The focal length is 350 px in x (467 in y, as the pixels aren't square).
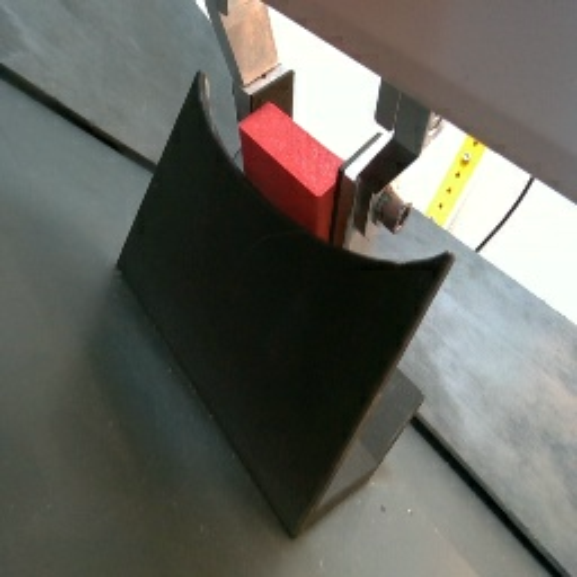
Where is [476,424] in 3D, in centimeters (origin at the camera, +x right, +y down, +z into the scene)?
(16.4, 8.4, 29.4)

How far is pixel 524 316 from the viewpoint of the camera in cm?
36.0

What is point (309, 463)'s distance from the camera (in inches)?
4.09

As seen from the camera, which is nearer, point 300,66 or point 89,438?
point 89,438

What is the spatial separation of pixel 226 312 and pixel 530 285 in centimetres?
48.4

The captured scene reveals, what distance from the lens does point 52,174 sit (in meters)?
0.195

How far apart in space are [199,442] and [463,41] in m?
0.100

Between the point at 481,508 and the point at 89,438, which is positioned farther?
the point at 481,508

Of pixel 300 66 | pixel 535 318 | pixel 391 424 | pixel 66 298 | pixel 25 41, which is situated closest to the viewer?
pixel 66 298

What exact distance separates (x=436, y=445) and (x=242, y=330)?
238mm

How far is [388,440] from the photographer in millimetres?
172

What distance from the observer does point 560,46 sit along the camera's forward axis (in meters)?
0.052

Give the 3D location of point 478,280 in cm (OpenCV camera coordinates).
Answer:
(21.8, -0.9, 38.7)

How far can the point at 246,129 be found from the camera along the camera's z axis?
12.2cm

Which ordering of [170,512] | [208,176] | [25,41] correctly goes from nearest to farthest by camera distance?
[170,512], [208,176], [25,41]

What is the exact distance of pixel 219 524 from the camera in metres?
0.090

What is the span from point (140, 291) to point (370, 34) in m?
0.119

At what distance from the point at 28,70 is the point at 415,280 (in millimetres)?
332

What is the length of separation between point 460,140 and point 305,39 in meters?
0.341

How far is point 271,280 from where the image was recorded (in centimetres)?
11.8

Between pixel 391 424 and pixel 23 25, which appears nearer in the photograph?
pixel 391 424

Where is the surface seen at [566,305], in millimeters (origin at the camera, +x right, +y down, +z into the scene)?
(340, 13, 417)

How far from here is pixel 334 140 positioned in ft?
1.989
